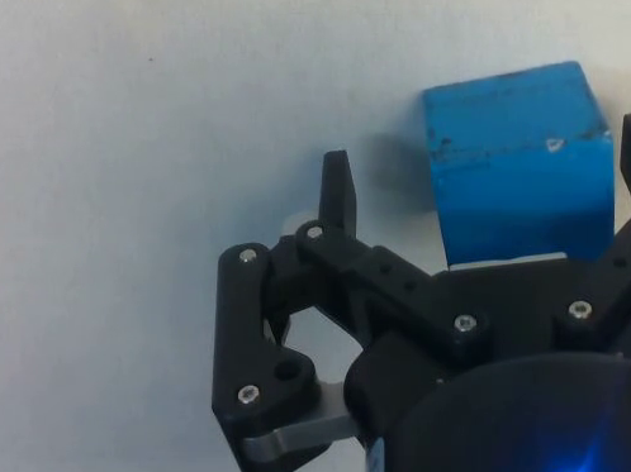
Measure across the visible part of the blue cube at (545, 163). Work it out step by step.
Physical span ≈ 4.8 cm
Edges: (433, 177), (613, 156)
Span in the image = sqrt((613 - 433)^2 + (177 - 156)^2) = 181 px
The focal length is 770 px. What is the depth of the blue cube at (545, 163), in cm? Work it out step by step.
Distance = focal length * physical span / span in the image = 770 * 4.8 / 181 = 20.4 cm
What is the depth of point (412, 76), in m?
0.25
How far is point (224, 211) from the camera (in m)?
0.28
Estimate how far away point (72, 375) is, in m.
0.33
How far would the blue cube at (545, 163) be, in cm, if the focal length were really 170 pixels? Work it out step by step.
Distance = focal length * physical span / span in the image = 170 * 4.8 / 181 = 4.5 cm
